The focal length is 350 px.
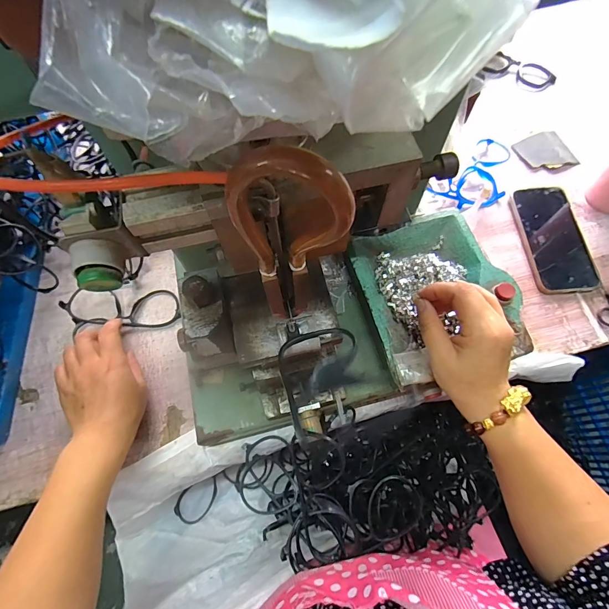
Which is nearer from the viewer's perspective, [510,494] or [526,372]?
[510,494]

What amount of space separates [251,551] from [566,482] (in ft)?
1.178

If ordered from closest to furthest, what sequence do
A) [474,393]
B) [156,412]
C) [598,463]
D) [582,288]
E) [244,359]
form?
[244,359] < [474,393] < [156,412] < [582,288] < [598,463]

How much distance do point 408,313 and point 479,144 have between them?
1.119 feet

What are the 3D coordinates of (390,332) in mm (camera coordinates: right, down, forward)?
(90, 30, 374)

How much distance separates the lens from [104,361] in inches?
15.04

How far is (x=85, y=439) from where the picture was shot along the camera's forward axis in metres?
0.336

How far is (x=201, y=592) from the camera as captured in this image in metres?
0.402

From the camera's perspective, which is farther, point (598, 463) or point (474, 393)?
point (598, 463)

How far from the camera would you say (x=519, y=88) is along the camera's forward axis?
2.051 ft

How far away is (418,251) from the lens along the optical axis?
426 millimetres

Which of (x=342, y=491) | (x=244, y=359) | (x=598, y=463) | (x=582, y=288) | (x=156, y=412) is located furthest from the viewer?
(x=598, y=463)

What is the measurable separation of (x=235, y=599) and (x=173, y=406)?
0.218 m

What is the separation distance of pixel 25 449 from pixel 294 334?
37.9 centimetres

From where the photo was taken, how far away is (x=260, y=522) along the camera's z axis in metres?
0.465

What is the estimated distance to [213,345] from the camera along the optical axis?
252mm

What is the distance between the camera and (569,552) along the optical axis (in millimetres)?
289

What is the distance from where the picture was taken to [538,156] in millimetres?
545

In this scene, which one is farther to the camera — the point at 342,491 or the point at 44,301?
the point at 44,301

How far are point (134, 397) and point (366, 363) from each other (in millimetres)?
253

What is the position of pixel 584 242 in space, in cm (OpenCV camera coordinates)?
(38.6, -8.5, 48.6)

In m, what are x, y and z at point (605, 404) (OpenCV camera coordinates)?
(0.700, 0.234, 0.822)

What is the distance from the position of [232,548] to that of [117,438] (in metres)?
0.217
